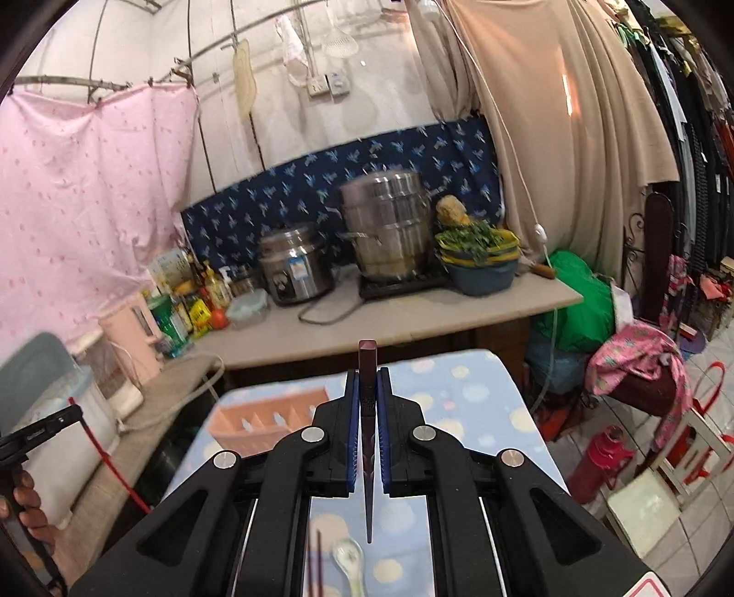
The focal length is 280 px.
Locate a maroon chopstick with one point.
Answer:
[368,450]

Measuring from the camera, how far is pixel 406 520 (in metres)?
0.29

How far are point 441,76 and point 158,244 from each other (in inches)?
56.54

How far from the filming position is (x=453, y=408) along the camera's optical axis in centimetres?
46.5

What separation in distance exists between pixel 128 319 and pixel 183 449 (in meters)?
0.42

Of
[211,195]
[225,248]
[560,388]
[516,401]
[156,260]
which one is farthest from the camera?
[225,248]

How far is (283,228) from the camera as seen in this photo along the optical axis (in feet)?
3.15

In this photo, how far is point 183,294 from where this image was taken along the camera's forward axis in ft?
3.36

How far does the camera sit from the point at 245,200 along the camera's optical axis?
1.11m

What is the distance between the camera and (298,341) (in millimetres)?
762

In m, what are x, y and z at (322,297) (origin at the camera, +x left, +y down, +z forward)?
(0.169, -0.040, 1.019)

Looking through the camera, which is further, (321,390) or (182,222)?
(182,222)

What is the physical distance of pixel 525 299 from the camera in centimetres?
68.6

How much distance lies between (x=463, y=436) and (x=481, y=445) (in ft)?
0.11

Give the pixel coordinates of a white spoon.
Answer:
(351,563)

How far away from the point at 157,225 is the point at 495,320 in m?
1.34

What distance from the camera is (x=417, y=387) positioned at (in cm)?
53.9

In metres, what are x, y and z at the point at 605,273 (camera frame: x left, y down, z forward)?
(-1.053, -0.156, 0.933)
